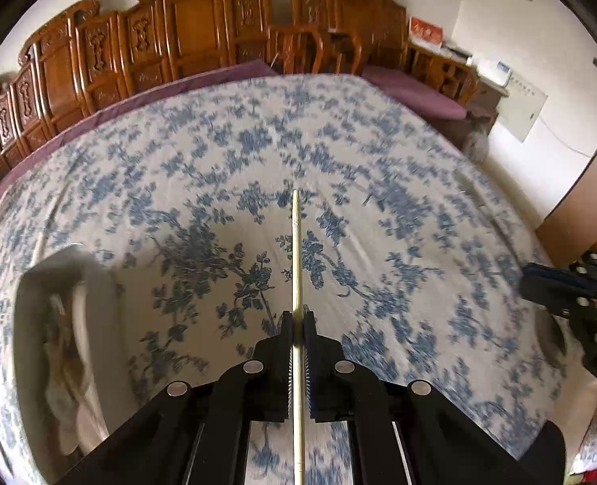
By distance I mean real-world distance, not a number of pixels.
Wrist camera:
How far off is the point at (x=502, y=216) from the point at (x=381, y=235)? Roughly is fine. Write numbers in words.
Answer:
Twenty-four centimetres.
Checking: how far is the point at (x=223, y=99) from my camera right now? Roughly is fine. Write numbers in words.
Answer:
Forty-one centimetres.
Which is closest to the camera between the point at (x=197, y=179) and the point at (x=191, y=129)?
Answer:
The point at (x=197, y=179).
